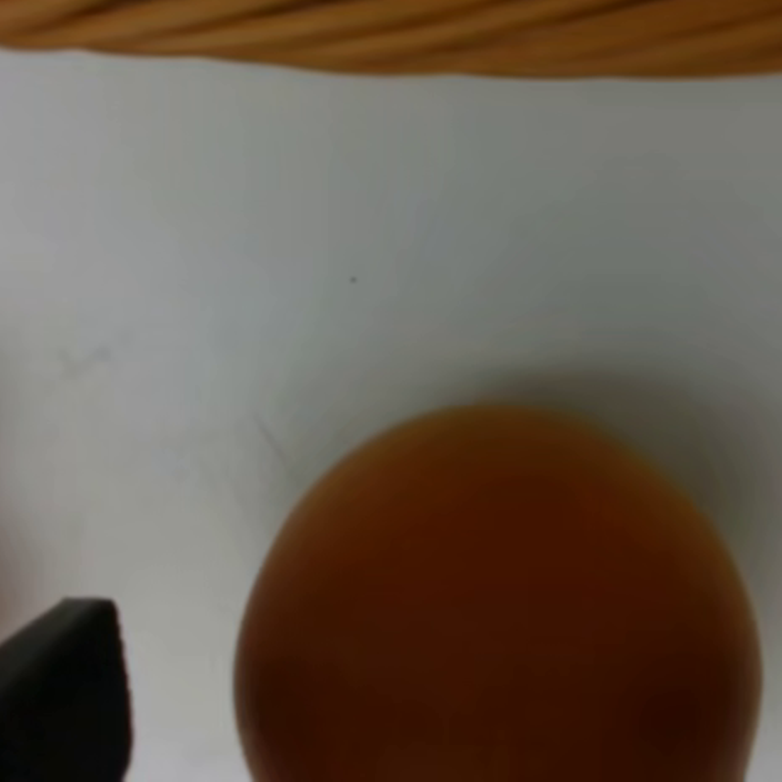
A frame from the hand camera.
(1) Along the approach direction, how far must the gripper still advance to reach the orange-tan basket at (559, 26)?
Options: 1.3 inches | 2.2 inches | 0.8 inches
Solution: 2.2 inches
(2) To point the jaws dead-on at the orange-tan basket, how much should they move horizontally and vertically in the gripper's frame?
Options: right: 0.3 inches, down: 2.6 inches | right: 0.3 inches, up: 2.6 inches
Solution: right: 0.3 inches, up: 2.6 inches
